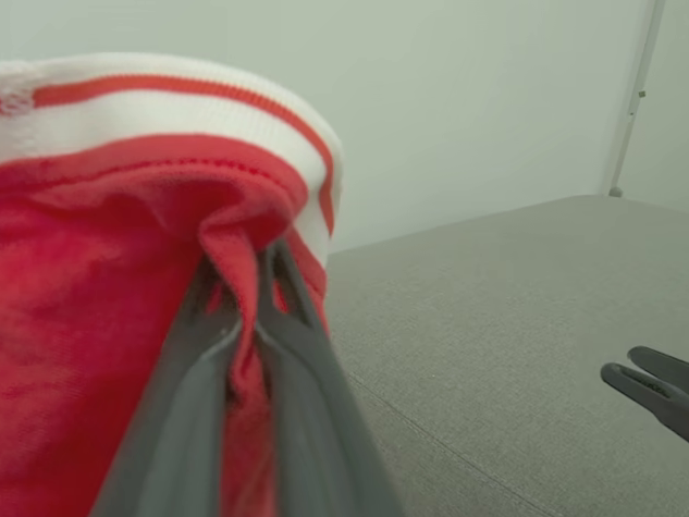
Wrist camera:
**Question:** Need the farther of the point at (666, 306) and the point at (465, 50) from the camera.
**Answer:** point at (465, 50)

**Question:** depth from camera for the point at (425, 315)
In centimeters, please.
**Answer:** 64.9

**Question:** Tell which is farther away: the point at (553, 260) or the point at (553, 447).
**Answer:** point at (553, 260)

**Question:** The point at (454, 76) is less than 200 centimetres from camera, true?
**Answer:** yes

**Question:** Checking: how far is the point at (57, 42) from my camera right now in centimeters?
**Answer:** 62.4

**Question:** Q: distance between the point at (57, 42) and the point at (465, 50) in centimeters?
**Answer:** 89.3

